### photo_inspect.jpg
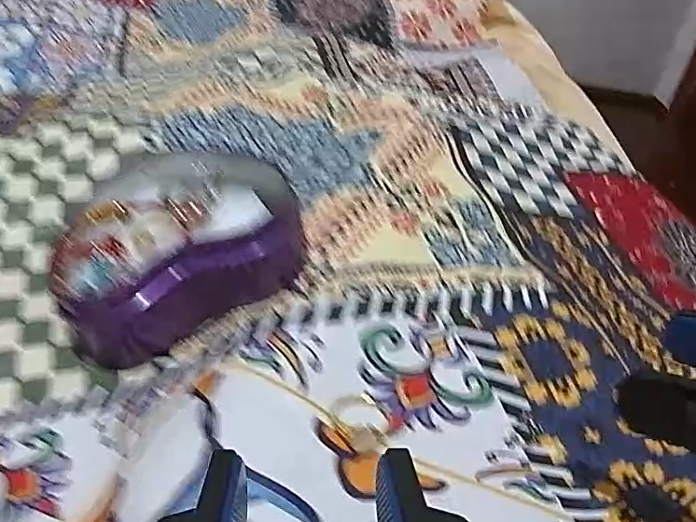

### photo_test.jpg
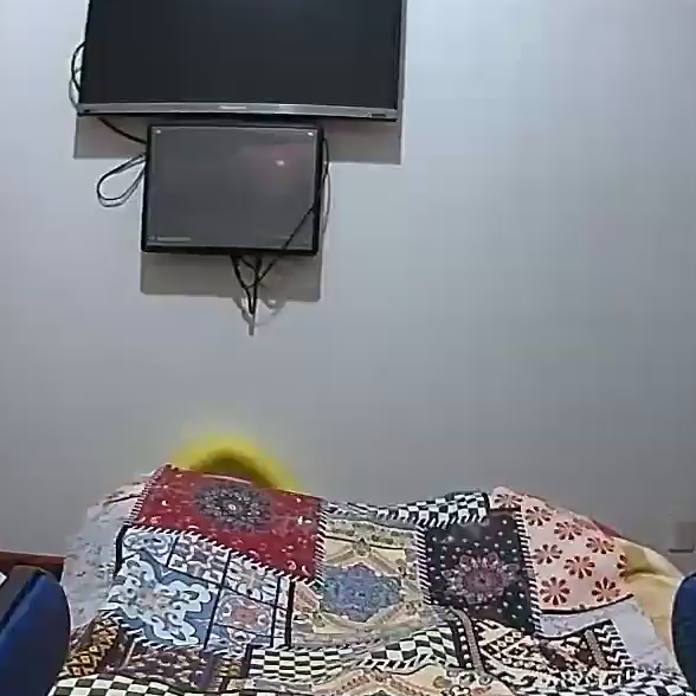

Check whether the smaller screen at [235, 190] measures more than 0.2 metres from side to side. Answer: Yes.
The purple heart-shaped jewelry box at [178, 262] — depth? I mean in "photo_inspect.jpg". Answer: 0.194 metres.
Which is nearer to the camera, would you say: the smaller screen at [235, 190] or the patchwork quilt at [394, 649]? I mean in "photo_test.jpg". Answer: The patchwork quilt.
